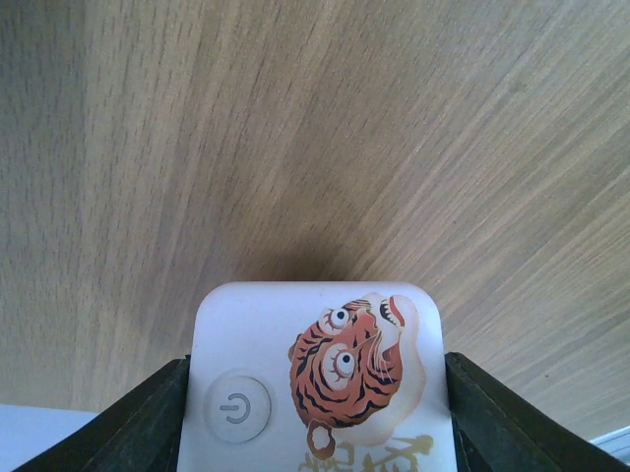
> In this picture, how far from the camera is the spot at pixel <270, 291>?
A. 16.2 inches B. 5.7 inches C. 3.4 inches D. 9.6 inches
C
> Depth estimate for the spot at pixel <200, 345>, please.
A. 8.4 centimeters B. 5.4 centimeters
A
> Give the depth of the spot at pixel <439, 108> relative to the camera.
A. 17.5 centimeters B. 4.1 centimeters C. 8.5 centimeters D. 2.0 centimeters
C
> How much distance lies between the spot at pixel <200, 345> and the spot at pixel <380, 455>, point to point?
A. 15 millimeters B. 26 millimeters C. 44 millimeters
C
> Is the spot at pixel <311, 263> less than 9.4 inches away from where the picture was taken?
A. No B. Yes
B
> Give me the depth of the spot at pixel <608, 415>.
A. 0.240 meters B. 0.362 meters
A
